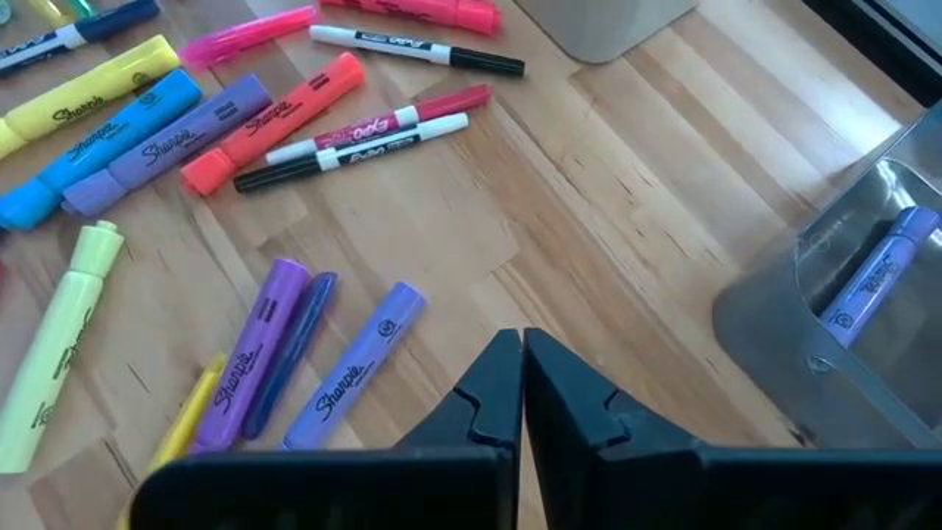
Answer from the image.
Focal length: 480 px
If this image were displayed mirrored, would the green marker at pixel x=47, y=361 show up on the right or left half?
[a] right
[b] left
a
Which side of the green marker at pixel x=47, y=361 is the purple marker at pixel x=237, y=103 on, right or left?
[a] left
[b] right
b
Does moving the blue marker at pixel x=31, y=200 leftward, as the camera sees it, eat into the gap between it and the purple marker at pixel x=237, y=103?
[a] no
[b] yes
a
